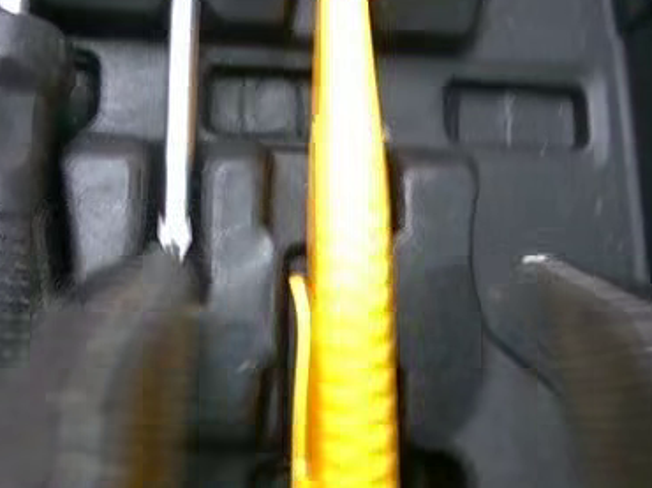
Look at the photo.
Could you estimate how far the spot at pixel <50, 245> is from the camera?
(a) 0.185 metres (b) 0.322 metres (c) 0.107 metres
c
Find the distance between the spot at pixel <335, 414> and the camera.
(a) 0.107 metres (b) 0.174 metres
a
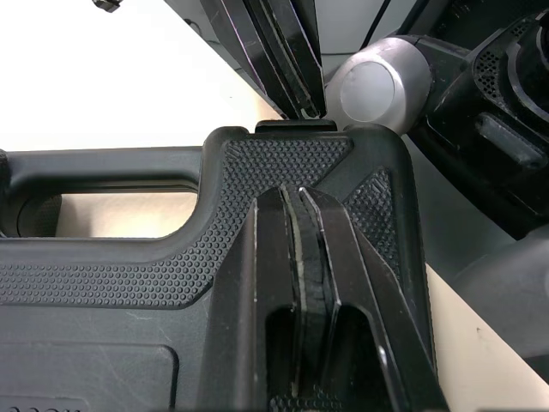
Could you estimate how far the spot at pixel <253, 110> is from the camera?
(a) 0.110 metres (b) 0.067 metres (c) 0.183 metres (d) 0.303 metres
c
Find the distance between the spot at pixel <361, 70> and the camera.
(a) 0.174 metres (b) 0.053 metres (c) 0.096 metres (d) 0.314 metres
d
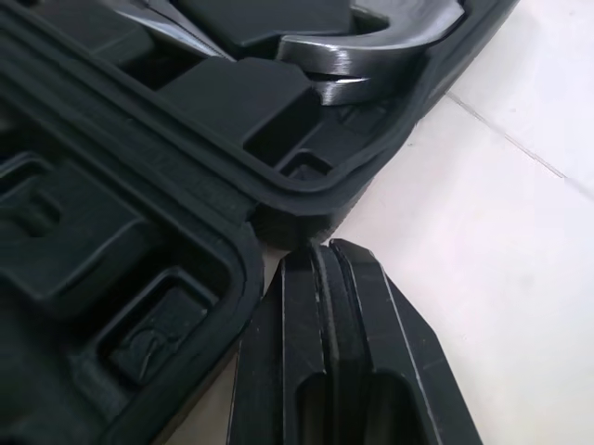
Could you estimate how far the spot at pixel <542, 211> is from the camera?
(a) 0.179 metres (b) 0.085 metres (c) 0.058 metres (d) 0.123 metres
d
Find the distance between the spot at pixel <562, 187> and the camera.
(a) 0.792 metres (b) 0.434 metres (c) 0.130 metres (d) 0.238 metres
c
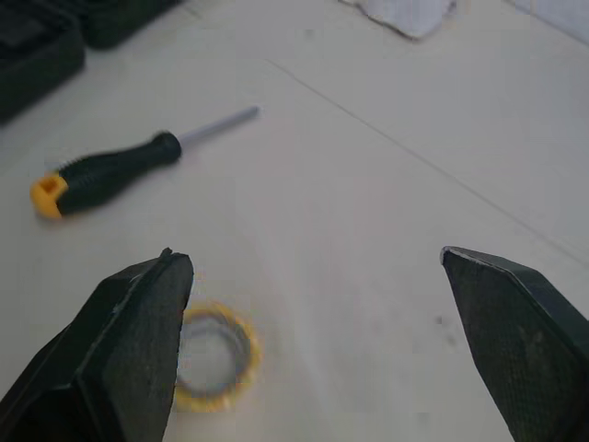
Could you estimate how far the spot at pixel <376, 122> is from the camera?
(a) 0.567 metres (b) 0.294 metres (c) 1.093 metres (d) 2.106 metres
b
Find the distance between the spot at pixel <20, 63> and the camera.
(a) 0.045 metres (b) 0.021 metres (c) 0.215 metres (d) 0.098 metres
c
